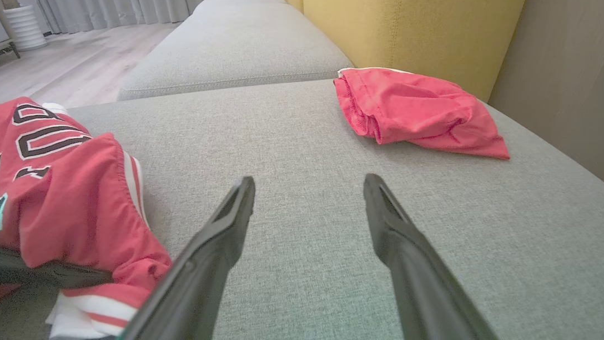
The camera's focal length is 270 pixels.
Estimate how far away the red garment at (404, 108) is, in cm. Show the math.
True span ~ 15.7 cm
Edges: (338, 100), (492, 119)
Apparent span = sqrt((492 - 338)**2 + (119 - 100)**2) = 155 px
Depth = focal length * true span / apparent span = 270 * 15.7 / 155 = 27.3 cm
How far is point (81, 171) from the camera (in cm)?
16.5
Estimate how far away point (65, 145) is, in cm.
20.5
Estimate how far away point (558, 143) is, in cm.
54.6
